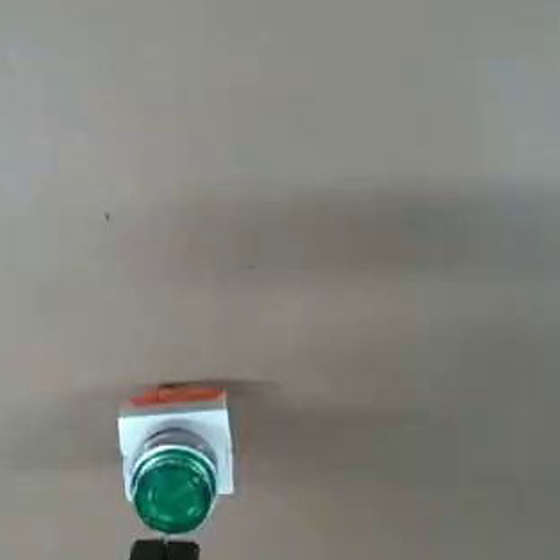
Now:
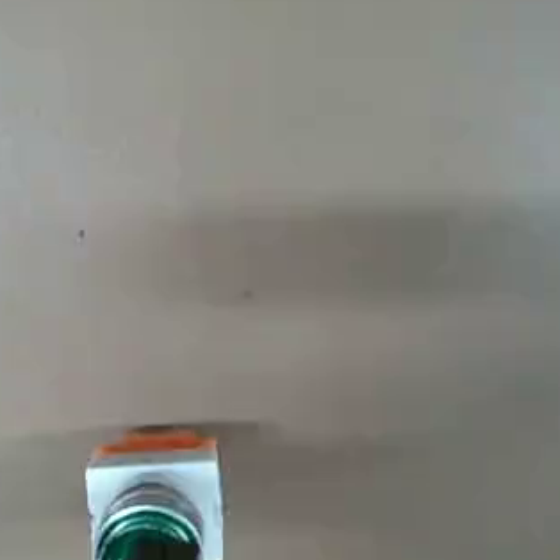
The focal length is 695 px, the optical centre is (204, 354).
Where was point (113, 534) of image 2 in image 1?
[144, 470]
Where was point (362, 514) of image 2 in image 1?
[356, 461]
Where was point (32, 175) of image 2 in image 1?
[65, 167]
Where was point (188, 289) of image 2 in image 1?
[201, 265]
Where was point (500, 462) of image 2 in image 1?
[476, 414]
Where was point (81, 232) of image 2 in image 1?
[107, 216]
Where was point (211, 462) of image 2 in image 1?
[223, 411]
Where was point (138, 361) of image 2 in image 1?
[158, 328]
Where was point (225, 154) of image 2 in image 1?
[232, 146]
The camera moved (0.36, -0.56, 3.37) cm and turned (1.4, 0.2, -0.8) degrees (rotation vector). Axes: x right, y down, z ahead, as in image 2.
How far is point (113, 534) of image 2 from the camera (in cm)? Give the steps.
In image 1: (144, 470)
Lens distortion: small
Without the rotation = (144, 470) rotated by (-1.4, -0.2, 0.8) degrees = (140, 487)
Parallax in y = 487 − 534 = -47 px
Pixels from centre = 487 − 354 = 133 px
Depth = (focal length × move down − pixels from centre × move ahead) / parallax = (695 × (-0.56) − 133 × 3.37) / (-47) = (-389.2 − 448.21) / (-47) = -837.41 / (-47) = 17.8 cm
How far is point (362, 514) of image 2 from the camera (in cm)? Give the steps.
In image 1: (356, 461)
Lens distortion: small
Without the rotation = (356, 461) rotated by (-1.4, -0.2, 0.8) degrees = (352, 480)
Parallax in y = 480 − 514 = -34 px
Pixels from centre = 480 − 354 = 126 px
Depth = (focal length × move down − pixels from centre × move ahead) / parallax = (695 × (-0.56) − 126 × 3.37) / (-34) = (-389.2 − 424.62) / (-34) = -813.82 / (-34) = 23.9 cm
